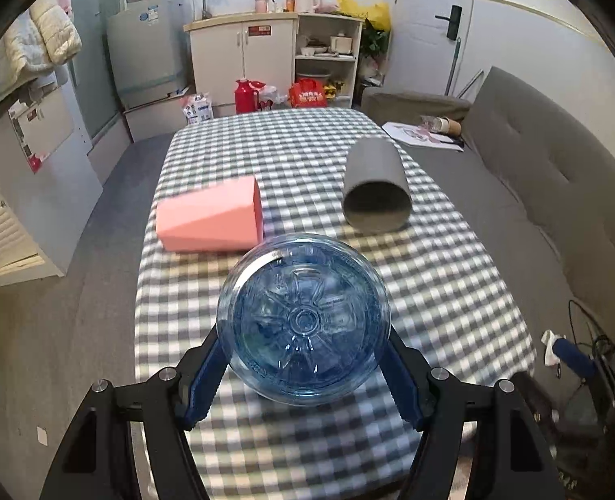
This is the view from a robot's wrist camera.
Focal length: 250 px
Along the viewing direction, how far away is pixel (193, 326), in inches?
About 7.3 inches.
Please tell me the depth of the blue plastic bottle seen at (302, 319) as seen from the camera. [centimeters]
About 9.1 centimeters.
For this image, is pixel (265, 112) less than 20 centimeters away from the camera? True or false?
False.
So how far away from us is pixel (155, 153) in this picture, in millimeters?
About 1306 millimeters.
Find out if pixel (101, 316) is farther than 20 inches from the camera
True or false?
True.
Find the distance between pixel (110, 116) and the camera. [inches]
About 44.0 inches.
